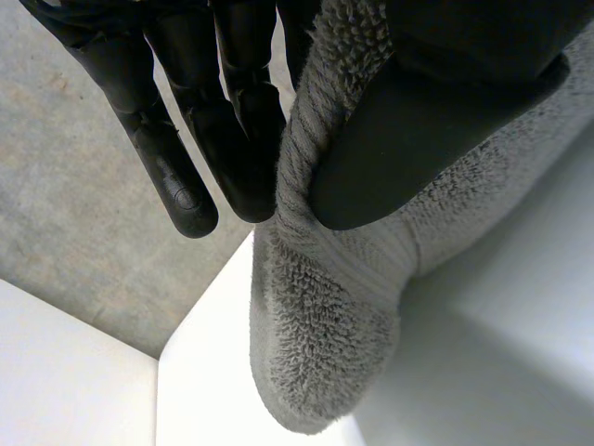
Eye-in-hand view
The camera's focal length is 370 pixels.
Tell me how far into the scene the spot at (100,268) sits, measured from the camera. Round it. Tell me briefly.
The spot at (100,268) appears at a camera distance of 67cm.

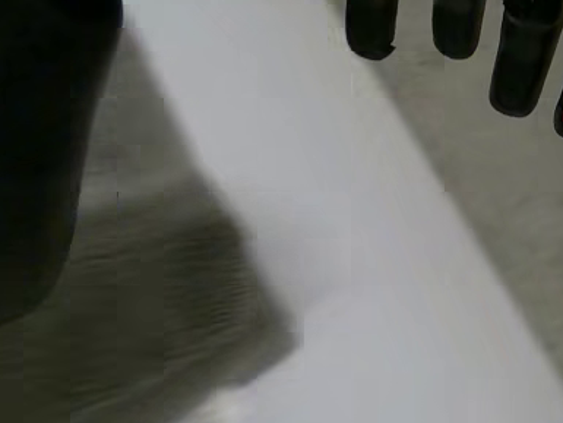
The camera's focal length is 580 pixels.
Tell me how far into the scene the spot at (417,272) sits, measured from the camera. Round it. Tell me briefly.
The spot at (417,272) appears at a camera distance of 47cm.

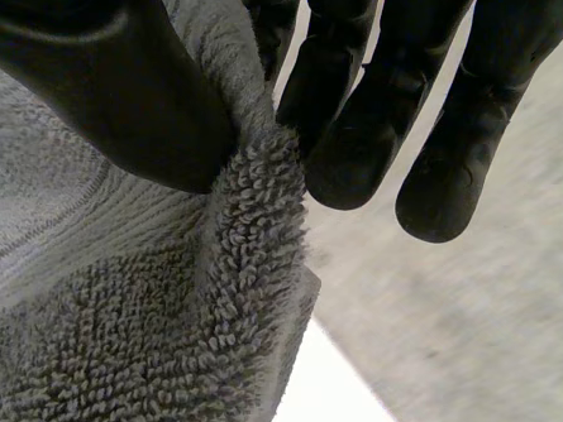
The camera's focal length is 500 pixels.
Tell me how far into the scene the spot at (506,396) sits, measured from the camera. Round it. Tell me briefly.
The spot at (506,396) appears at a camera distance of 63cm.

